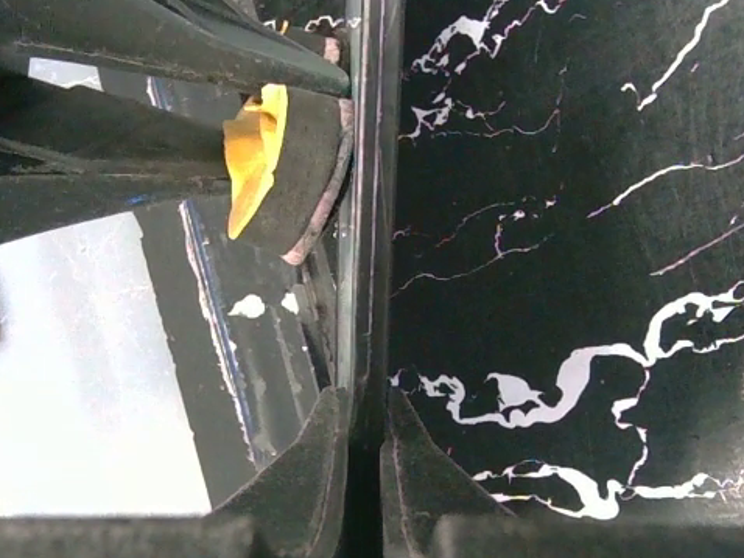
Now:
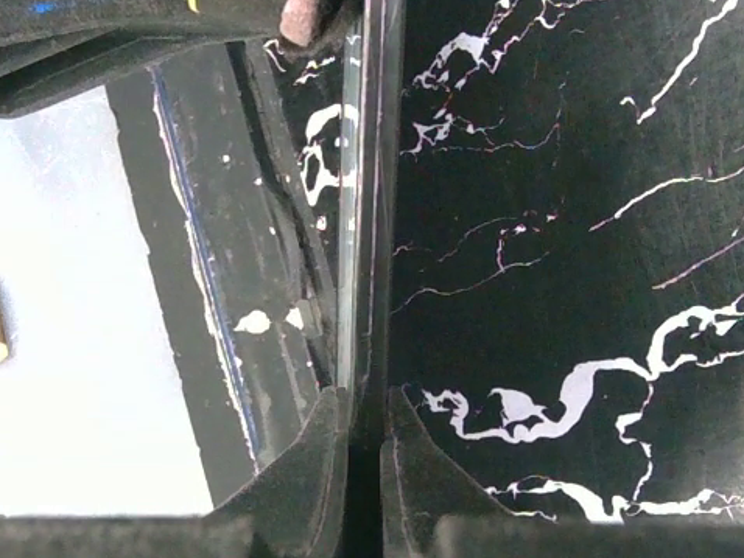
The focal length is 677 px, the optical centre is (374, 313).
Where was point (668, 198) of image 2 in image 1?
[667, 185]
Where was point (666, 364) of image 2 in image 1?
[663, 350]
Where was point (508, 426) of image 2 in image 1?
[504, 411]
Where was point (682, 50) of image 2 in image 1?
[684, 37]
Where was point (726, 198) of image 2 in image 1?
[725, 185]
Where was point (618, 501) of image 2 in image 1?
[613, 485]
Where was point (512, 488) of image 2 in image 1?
[508, 473]
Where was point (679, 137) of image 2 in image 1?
[679, 124]
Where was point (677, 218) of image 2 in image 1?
[676, 205]
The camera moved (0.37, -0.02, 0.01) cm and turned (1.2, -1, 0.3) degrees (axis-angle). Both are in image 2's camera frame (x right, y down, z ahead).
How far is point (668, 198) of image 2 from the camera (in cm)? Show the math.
Match in image 1: (667, 185)
Lens distortion: small
With the camera's turn undone = (667, 185) rotated by (-1.2, 1, -0.3) degrees = (679, 197)
Parallax in x = 679 − 668 = 11 px
Pixels from centre = 679 − 374 = 305 px
Depth = (focal length × move right − pixels from centre × move ahead) / parallax = (677 × 0.37 − 305 × 0.01) / 11 = (250.49 − 3.05) / 11 = 247.44 / 11 = 22.5 cm
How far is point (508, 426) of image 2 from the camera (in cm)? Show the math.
Match in image 1: (504, 411)
Lens distortion: small
With the camera's turn undone = (504, 411) rotated by (-1.2, 1, -0.3) degrees = (517, 425)
Parallax in x = 517 − 508 = 9 px, too small to triangulate
Depth by eye ≈ 27.0 cm
